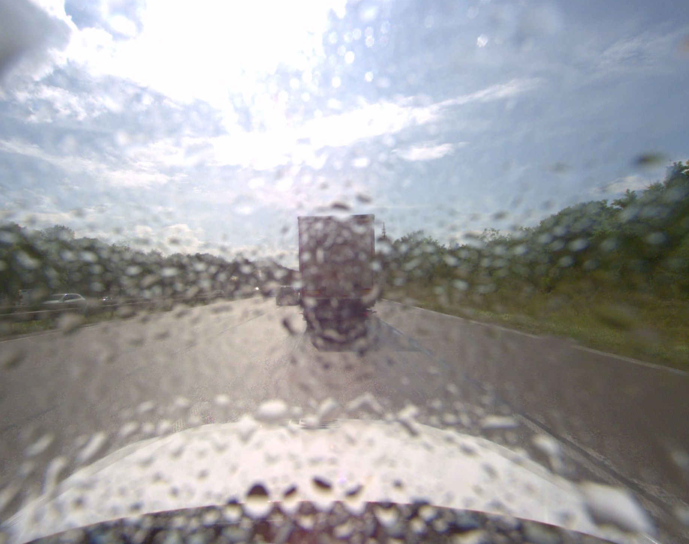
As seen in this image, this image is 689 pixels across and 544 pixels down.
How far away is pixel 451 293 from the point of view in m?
37.5

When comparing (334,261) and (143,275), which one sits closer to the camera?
(334,261)

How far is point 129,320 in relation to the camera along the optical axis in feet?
51.5

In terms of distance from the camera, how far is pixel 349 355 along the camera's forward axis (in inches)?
304

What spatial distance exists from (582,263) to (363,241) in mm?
17250

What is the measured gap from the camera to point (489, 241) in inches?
1447

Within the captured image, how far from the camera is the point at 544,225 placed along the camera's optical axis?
26.9m

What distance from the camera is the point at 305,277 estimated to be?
12274 millimetres

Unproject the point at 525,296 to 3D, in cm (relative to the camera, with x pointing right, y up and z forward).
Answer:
(1136, -159, 2468)

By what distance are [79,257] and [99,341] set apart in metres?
60.4

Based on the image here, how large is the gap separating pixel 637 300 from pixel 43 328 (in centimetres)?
2346

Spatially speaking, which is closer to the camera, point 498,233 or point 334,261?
point 334,261

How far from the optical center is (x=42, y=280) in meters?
45.3

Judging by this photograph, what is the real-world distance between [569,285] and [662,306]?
7.46 meters

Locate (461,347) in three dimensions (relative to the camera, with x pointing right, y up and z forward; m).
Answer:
(2.68, -1.74, 8.88)

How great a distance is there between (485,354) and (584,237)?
20078 millimetres

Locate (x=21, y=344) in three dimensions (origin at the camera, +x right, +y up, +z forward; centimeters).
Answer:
(-885, -193, 891)

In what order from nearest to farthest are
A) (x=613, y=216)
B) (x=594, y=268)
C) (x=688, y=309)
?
(x=688, y=309) → (x=613, y=216) → (x=594, y=268)

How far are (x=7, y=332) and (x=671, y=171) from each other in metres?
29.2

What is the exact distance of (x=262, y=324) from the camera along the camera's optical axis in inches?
555

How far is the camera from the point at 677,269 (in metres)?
16.0

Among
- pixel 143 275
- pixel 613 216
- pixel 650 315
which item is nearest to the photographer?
pixel 650 315

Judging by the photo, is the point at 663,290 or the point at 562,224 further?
the point at 562,224
